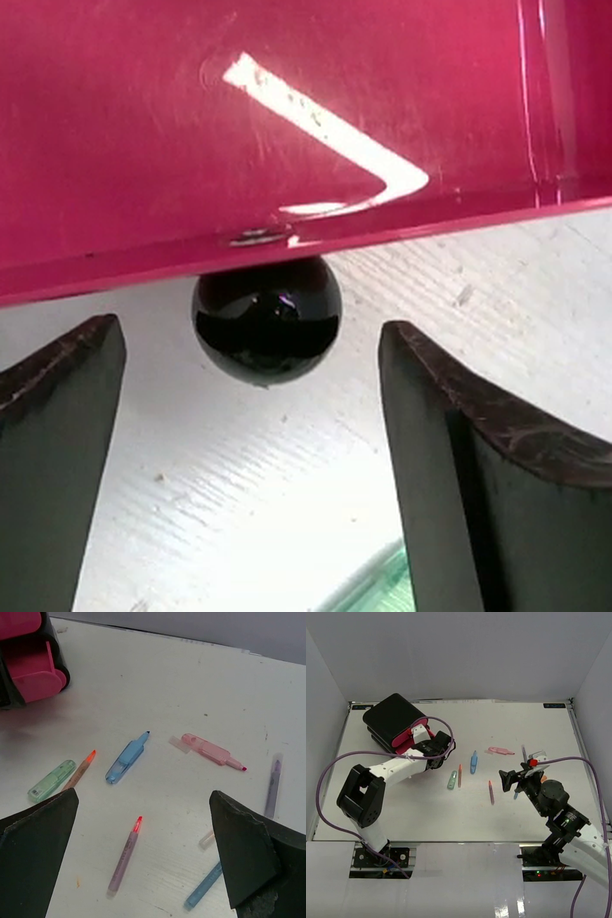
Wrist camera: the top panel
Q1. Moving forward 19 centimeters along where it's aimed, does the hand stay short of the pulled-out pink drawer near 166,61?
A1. Nope.

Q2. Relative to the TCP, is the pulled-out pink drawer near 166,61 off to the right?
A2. Nope.

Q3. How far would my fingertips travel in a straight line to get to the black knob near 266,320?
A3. 0.009 meters.

